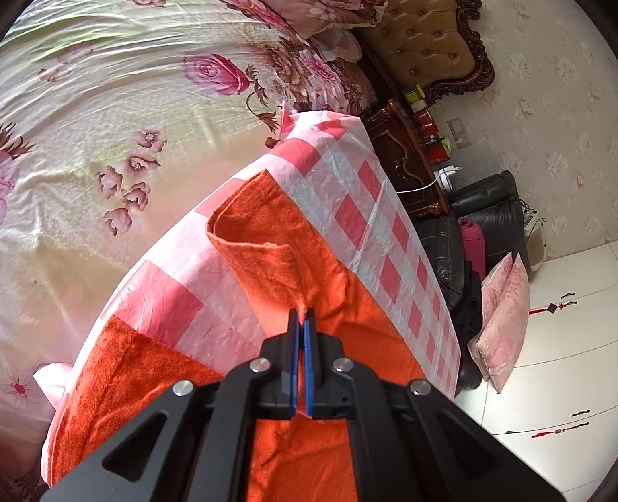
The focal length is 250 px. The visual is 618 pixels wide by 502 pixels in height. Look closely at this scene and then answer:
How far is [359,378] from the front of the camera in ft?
0.239

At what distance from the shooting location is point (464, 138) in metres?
1.092

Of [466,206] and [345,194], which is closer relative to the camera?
[345,194]

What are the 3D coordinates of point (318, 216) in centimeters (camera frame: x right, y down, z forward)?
(1.0, -3.6, 25.9)

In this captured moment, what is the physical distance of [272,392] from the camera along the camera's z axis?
2.78 inches

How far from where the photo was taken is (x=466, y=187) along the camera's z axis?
1138 mm

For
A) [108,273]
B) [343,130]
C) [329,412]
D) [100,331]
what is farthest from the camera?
[343,130]

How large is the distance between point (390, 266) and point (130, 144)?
400mm

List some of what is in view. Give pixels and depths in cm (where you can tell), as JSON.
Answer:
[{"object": "pant leg", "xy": [272, 256]}, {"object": "floral sheet", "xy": [103, 111]}, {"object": "dark wooden nightstand", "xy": [408, 160], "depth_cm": 92.4}, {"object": "black sofa", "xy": [485, 216], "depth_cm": 102.7}, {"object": "checked cloth", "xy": [356, 208], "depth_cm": 32.1}]

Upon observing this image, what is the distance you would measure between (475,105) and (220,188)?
142.0 cm

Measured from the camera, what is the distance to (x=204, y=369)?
13.9cm

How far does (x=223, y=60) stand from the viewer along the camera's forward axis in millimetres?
359

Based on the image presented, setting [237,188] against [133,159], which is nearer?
[237,188]

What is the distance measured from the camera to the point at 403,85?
3.242 ft

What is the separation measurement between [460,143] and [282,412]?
151.9 centimetres

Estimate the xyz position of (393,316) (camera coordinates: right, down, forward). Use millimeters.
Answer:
(124, 95, 339)

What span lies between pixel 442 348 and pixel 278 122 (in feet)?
2.078

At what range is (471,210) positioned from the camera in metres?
1.072
